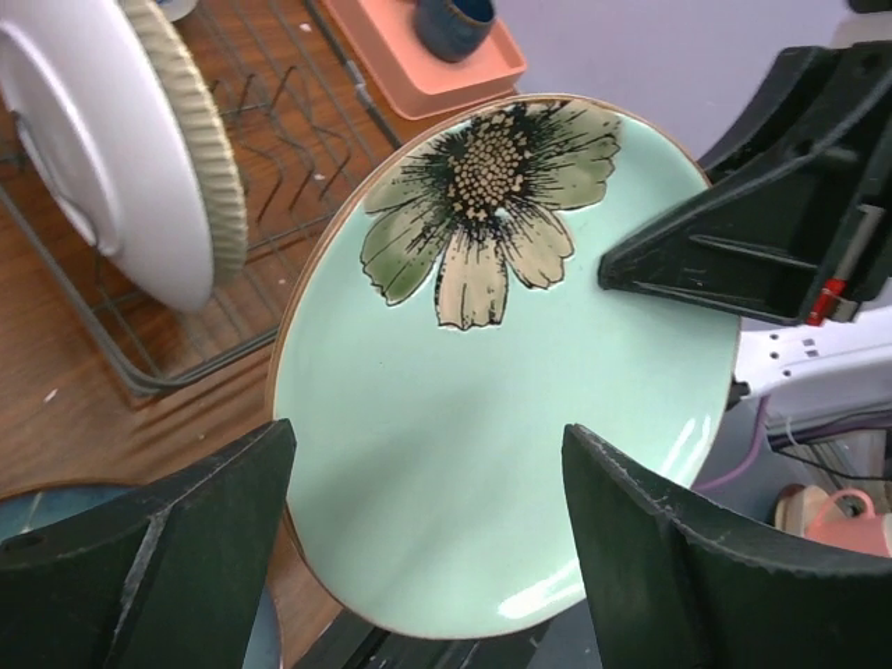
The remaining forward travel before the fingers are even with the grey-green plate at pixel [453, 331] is 4.4 cm.
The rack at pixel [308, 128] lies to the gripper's left.
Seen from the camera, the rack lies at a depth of 50.5 cm.
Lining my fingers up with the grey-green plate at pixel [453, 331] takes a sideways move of 0.8 cm right.
